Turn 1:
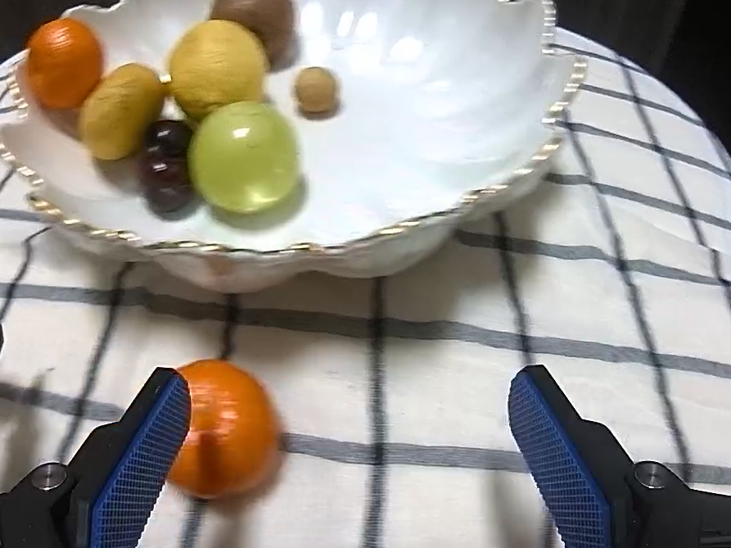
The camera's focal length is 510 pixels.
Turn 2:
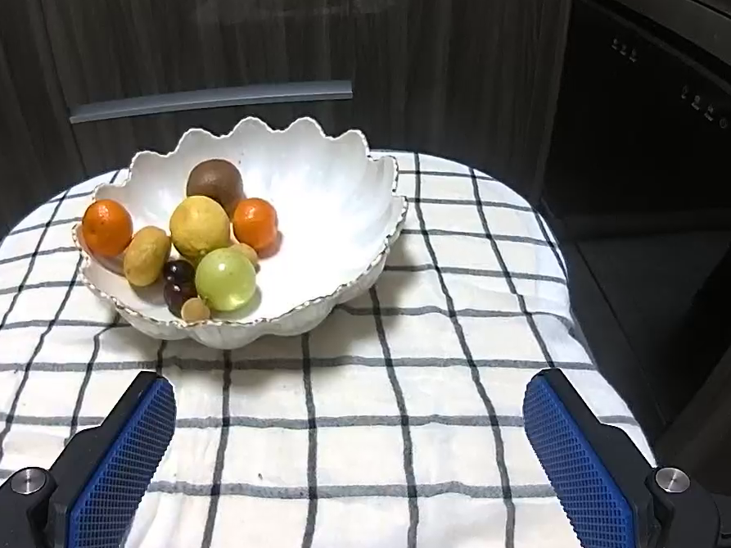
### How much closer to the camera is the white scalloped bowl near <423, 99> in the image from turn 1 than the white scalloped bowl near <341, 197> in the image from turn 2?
199 millimeters

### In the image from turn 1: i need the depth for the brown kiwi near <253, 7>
277 millimeters

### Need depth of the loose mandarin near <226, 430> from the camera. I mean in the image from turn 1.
138 millimeters

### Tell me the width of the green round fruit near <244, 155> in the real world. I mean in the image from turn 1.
49 millimeters

